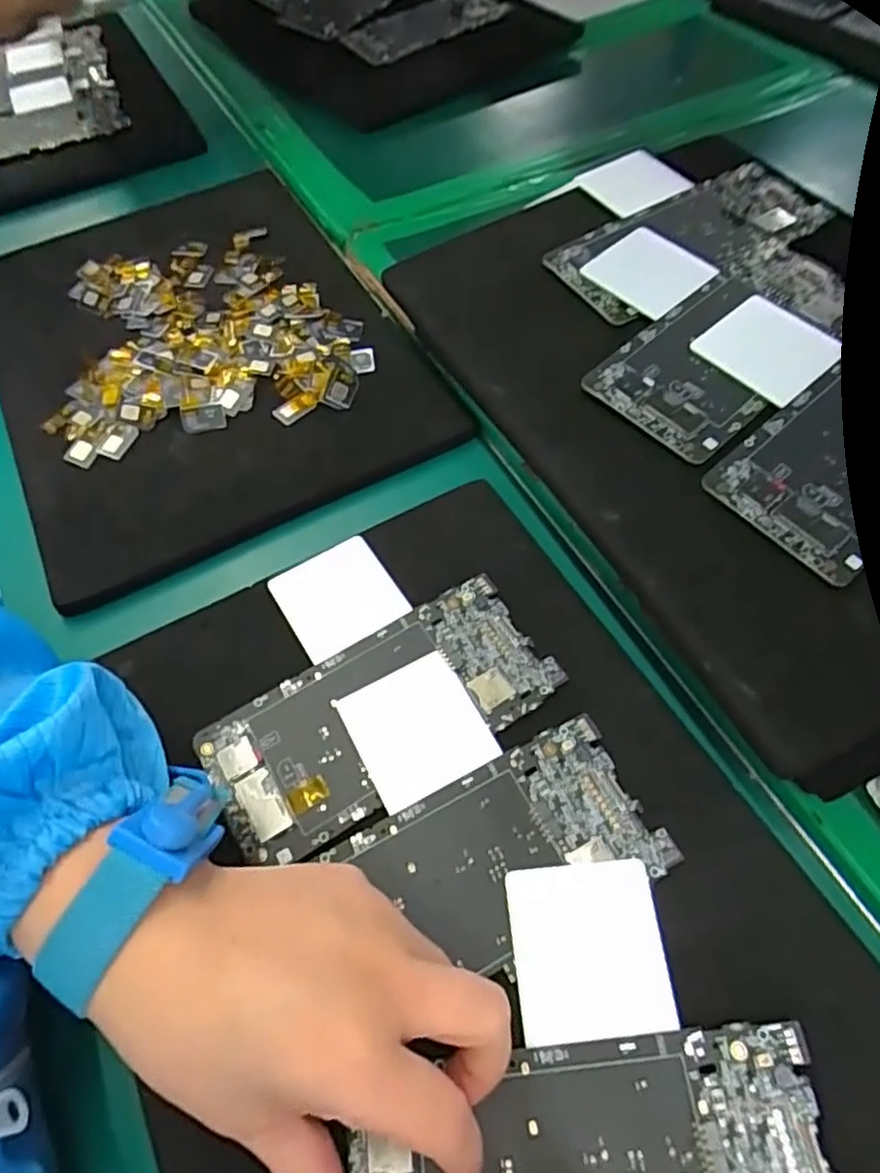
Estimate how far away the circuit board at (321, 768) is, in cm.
30.6
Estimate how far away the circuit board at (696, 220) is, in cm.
38.7
